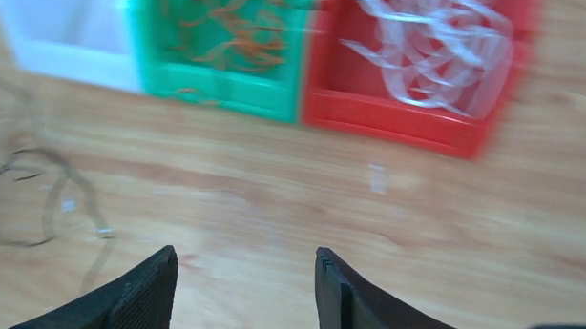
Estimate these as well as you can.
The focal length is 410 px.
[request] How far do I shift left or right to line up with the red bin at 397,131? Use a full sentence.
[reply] Relative to the jaws, the side-to-side position of the red bin at 397,131 is 9.3 cm right.
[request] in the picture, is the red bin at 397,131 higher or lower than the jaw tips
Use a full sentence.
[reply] In the picture, the red bin at 397,131 appears higher than the jaw tips.
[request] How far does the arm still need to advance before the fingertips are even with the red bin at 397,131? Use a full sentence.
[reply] Ignoring sideways offset, the red bin at 397,131 is ahead of the fingertips along the gripper's pointing direction by 12.9 cm.
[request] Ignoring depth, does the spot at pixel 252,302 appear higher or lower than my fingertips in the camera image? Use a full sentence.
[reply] In the camera image, the spot at pixel 252,302 appears lower than the fingertips.
